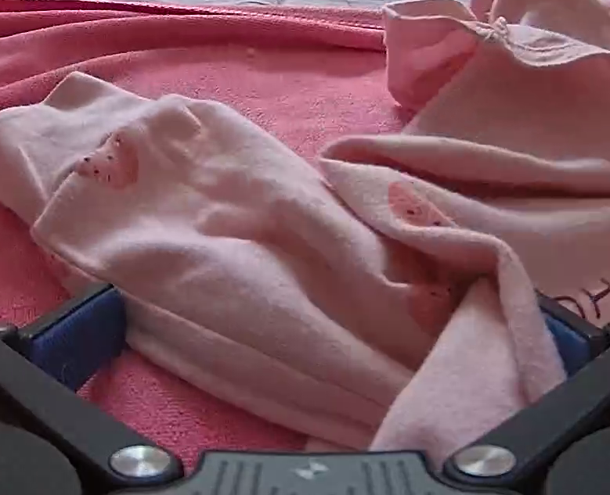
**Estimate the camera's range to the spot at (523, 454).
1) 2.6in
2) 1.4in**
1

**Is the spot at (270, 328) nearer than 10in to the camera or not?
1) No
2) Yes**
2

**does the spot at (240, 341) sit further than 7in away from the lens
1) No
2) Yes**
1

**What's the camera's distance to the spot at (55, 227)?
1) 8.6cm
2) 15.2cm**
2

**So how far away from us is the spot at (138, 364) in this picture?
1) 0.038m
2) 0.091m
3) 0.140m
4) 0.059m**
3

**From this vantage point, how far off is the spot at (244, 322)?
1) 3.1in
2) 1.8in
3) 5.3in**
3

